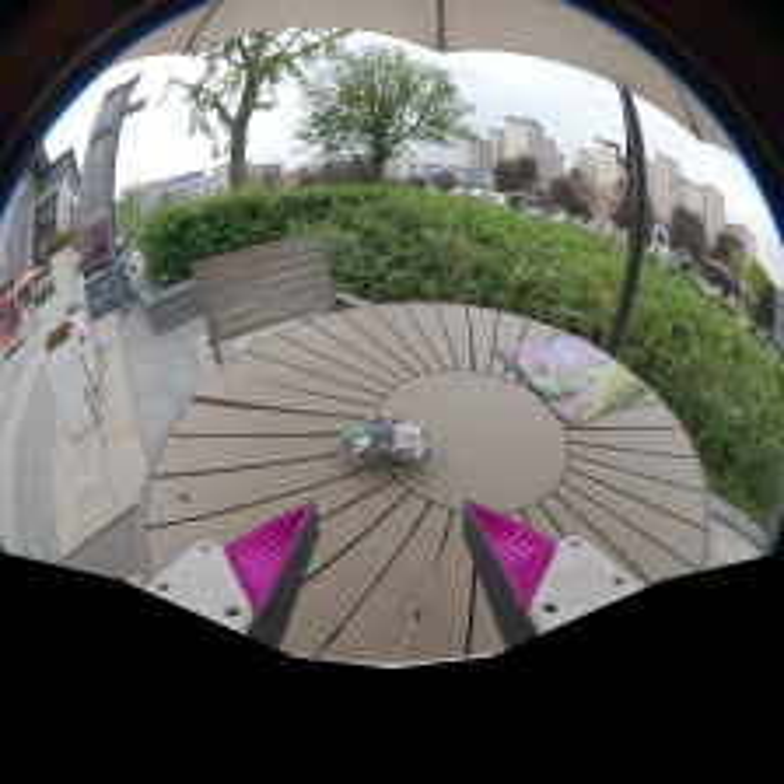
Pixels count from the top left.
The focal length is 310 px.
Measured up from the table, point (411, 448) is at 1 inch.
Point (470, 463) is 0 inches above the table.
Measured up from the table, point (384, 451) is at 1 inch.
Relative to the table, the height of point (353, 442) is 1 inch.
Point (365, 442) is 1 inch above the table.
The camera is 10 inches above the table.
